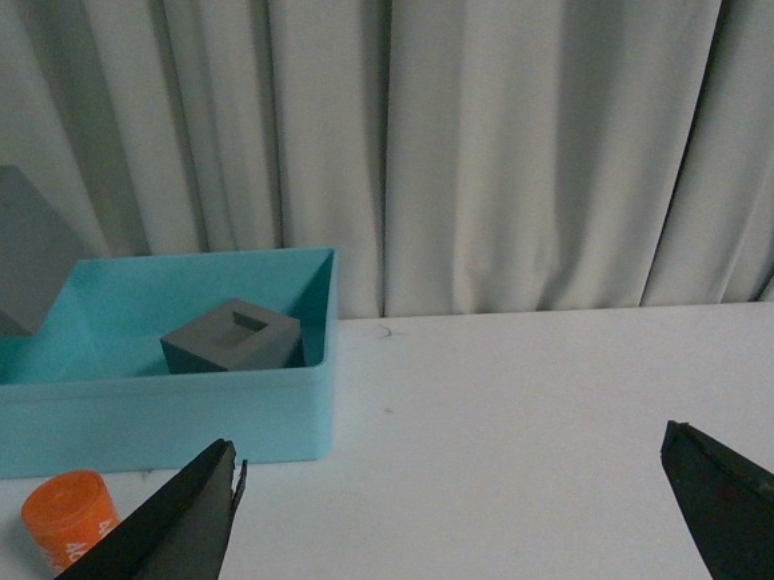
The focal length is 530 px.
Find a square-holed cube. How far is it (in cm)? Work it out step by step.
Position in the image: (239, 339)
Edge pixels: (161, 338), (300, 331)
Size in pixels = sqrt((300 - 161)**2 + (338 - 331)**2) = 139 px
Physical size ~ 12.1 cm
Distance from the camera = focal length * physical size / size in pixels = 530 * 12.1 / 139 = 46.1 cm
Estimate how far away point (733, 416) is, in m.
0.486
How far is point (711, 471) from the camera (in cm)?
8.6
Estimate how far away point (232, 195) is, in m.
0.556
